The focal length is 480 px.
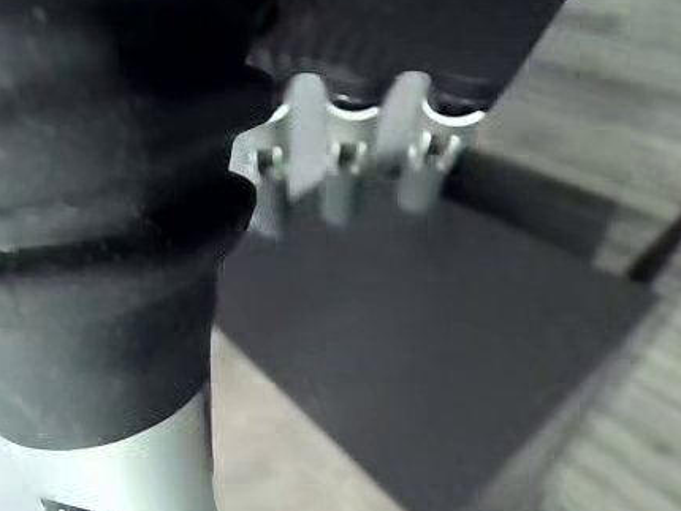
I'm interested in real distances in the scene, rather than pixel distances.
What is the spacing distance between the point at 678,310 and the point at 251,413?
0.735m

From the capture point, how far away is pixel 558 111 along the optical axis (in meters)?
0.783

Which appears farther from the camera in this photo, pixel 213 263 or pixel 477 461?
pixel 477 461

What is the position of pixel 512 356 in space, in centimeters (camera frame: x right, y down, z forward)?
(17.7, 10.6, 50.1)

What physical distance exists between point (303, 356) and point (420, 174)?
401 millimetres

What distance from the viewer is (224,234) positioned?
0.064 meters

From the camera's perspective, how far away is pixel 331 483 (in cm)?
42.6

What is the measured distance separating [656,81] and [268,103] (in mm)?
757

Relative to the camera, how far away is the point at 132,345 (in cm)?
6.0

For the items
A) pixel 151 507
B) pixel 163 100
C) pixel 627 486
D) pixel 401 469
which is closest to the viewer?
pixel 163 100

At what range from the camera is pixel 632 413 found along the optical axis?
3.357 feet

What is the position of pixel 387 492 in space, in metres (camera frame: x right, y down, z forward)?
(0.041, 0.211, 0.417)

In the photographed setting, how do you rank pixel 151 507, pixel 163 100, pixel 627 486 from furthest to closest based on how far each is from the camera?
1. pixel 627 486
2. pixel 151 507
3. pixel 163 100

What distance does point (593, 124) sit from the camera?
0.755m

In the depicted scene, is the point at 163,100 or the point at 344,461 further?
the point at 344,461

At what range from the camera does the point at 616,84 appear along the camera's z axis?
0.700m

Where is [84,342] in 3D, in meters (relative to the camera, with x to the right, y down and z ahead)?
(-0.031, 0.011, 0.056)

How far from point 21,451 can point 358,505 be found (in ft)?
1.316

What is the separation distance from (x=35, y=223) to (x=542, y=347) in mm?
527

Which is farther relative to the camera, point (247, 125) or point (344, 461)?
point (344, 461)

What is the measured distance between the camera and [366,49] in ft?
0.255

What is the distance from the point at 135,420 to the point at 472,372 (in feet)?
1.530

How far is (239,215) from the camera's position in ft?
0.219
